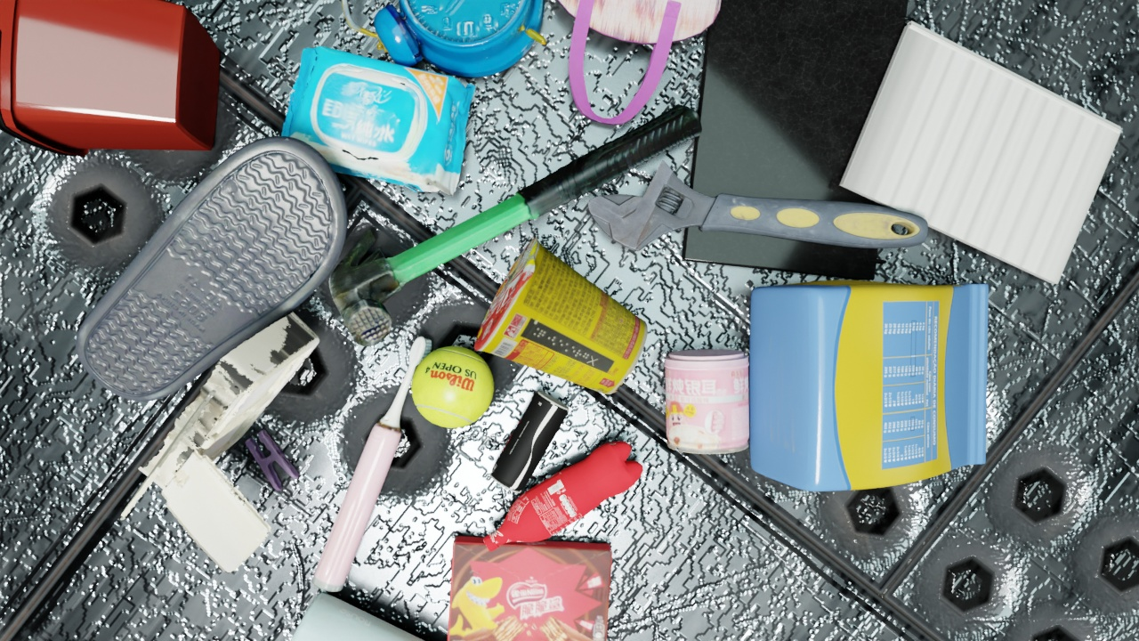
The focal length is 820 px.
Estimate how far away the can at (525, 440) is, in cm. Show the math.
Edges: (554, 399), (504, 486)
Actual span ≈ 8.3 cm
Apparent span = √((554 - 504)² + (486 - 399)²) = 100 px
Depth = focal length · actual span / apparent span = 820 · 8.3 / 100 = 68.1 cm
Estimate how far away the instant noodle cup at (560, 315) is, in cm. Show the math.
Edges: (498, 288), (631, 369)
Actual span ≈ 12.3 cm
Apparent span = √((631 - 498)² + (369 - 288)²) = 156 px
Depth = focal length · actual span / apparent span = 820 · 12.3 / 156 = 64.7 cm
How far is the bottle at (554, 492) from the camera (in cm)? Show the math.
Edges: (484, 542), (631, 452)
Actual span ≈ 14.1 cm
Apparent span = √((631 - 484)² + (542 - 452)²) = 172 px
Depth = focal length · actual span / apparent span = 820 · 14.1 / 172 = 67.2 cm
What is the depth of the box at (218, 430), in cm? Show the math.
Edges: (298, 317), (188, 535)
Actual span ≈ 17.5 cm
Apparent span = √((298 - 188)² + (535 - 317)²) = 244 px
Depth = focal length · actual span / apparent span = 820 · 17.5 / 244 = 58.8 cm
